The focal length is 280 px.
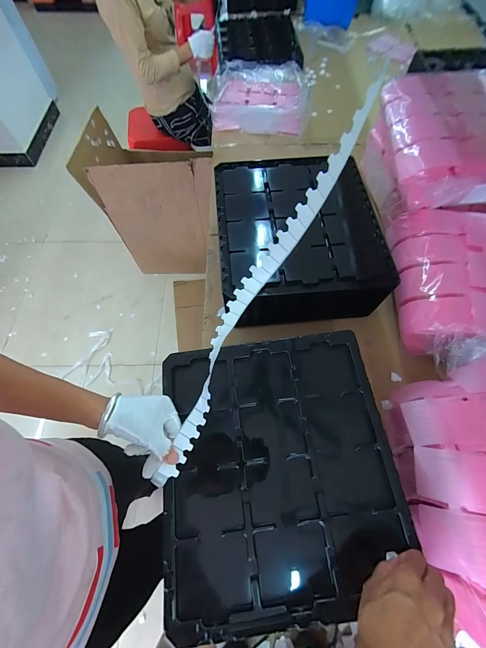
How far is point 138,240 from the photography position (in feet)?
4.432

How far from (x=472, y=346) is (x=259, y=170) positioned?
0.573m

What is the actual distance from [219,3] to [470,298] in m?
1.507

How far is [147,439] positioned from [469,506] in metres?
0.450

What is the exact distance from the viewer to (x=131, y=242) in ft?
4.518

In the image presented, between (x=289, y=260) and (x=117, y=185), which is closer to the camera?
(x=289, y=260)

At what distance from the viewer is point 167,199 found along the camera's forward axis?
1.162 metres

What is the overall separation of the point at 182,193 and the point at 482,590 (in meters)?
1.337

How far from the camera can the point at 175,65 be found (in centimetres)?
112.4

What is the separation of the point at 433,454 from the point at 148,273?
1513 millimetres

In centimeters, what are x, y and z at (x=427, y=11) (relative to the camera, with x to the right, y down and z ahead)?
(88.9, -151.0, 134.2)

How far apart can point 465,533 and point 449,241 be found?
531mm

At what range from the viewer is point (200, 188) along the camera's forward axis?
3.764 ft

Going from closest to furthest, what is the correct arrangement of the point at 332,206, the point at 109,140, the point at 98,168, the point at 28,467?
the point at 28,467
the point at 332,206
the point at 98,168
the point at 109,140

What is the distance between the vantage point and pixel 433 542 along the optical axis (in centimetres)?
39.5

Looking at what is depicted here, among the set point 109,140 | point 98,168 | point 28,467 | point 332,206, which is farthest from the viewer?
point 109,140

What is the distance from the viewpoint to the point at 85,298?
151.5 centimetres

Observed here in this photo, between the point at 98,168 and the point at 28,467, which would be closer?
the point at 28,467

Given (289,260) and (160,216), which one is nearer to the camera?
(289,260)

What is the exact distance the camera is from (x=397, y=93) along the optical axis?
65.8 centimetres

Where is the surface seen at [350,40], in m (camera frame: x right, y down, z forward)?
(0.472, -1.247, 1.222)

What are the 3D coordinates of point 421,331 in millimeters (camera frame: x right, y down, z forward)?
(345, 14, 539)

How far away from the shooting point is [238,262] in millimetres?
560
